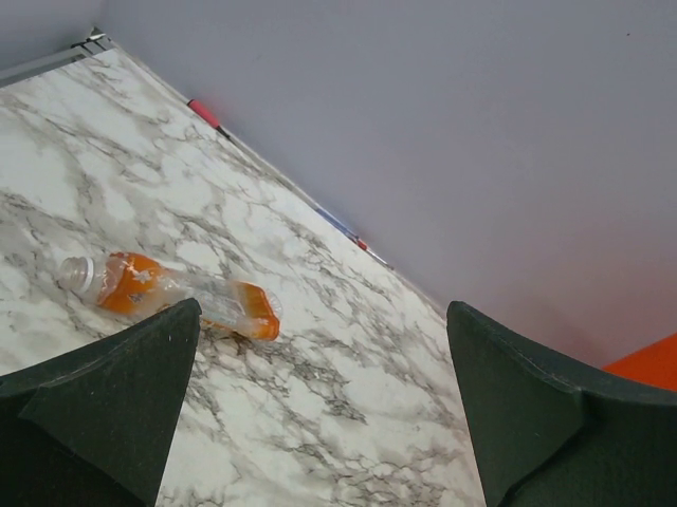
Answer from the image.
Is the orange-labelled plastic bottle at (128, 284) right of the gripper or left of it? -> left
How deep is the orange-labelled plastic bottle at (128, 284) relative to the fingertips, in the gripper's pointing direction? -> 127 millimetres
